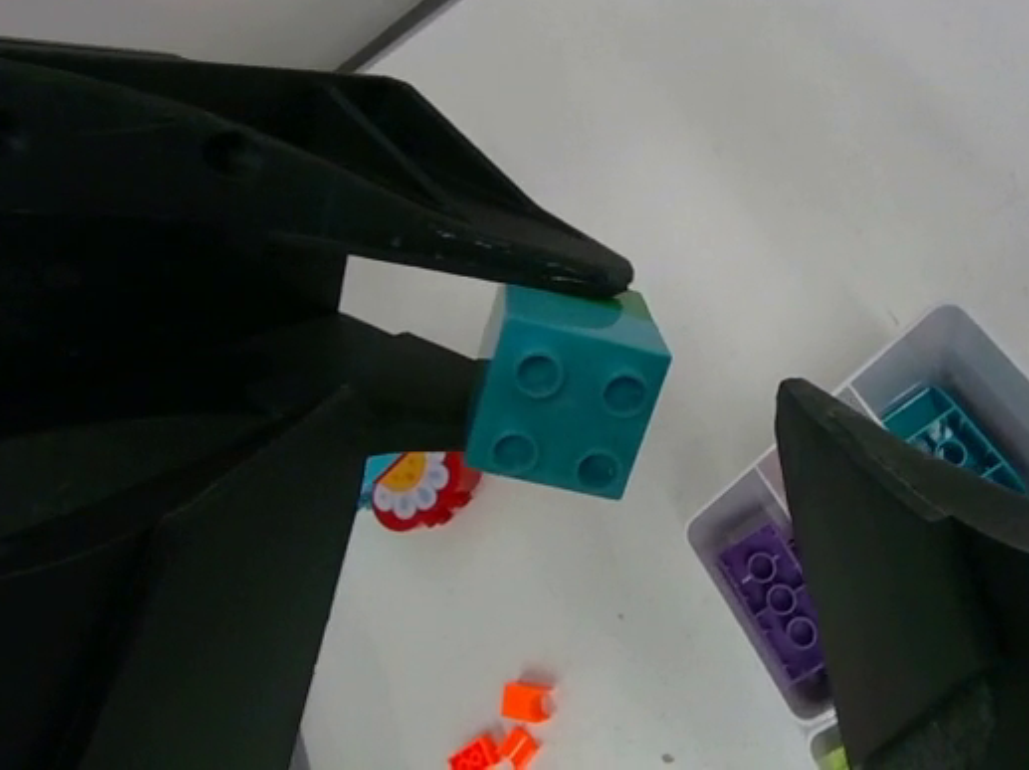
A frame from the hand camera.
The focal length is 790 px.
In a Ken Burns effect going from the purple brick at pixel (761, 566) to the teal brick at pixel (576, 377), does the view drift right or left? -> left
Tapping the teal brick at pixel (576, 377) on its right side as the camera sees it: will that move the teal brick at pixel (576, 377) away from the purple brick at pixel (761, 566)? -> yes
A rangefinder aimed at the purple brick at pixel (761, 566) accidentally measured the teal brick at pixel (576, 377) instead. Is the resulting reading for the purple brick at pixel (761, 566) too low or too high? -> too low
